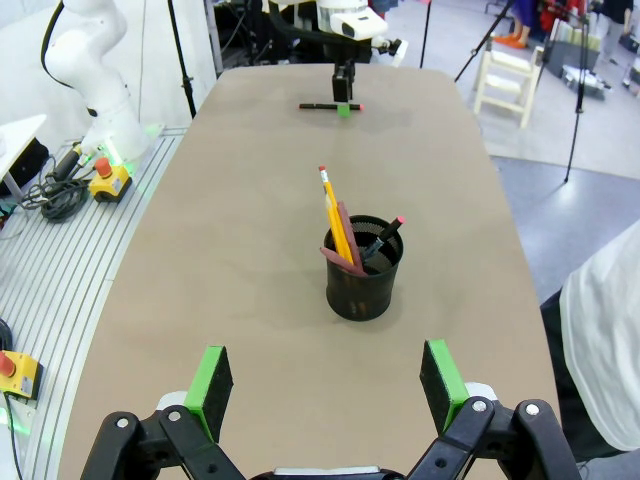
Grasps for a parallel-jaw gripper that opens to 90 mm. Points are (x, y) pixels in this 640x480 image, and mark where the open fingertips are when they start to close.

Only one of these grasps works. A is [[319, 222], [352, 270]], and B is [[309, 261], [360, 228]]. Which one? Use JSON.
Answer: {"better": "B", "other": "finger_hits_object"}

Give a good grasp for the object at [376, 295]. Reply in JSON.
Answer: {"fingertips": [[313, 266], [357, 225]]}

